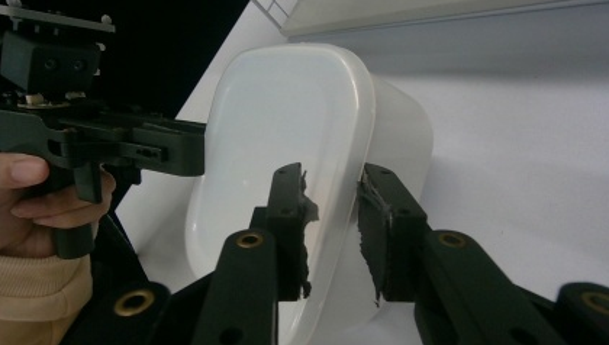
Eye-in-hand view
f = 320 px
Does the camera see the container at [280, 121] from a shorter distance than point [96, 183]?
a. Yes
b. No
a

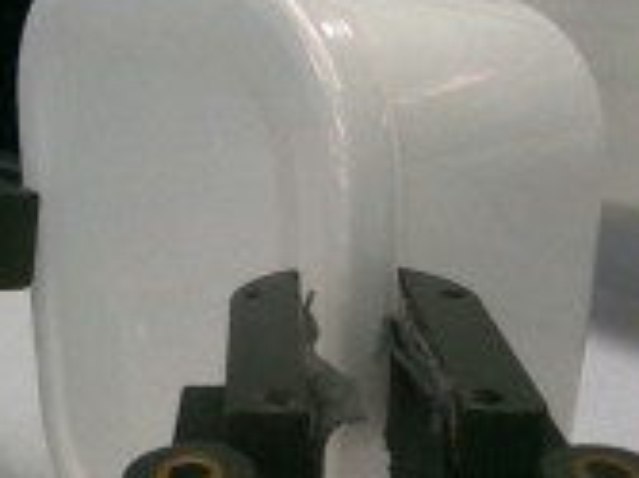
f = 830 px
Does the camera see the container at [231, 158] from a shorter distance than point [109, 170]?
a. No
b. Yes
b

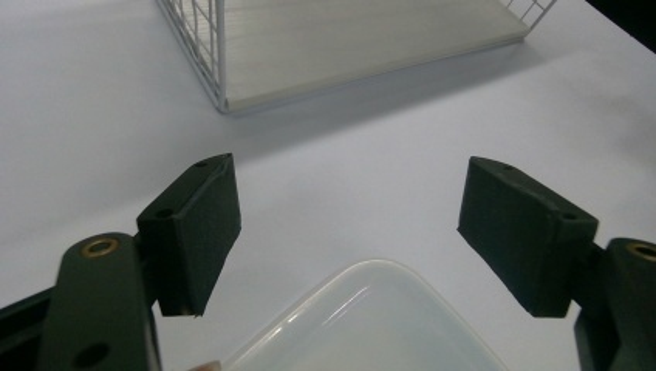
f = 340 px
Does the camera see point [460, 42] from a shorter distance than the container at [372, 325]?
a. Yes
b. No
b

